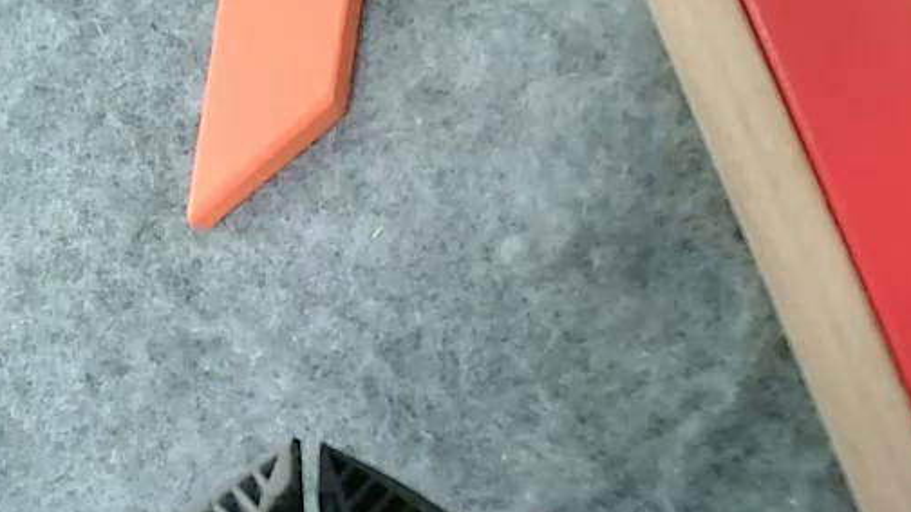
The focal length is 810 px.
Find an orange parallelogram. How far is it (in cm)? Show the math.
Pixel: (281, 60)
Opposite edges: (208, 64), (351, 86)
Apparent span = √((351 - 208)² + (86 - 64)²) = 145 px
Physical span ≈ 2.7 cm
Depth = focal length · physical span / apparent span = 810 · 2.7 / 145 = 15.1 cm
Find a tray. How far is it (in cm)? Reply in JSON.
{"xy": [783, 232], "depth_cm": 12.1}
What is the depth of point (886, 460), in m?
0.115
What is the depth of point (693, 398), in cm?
13.0
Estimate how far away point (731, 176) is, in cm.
12.3
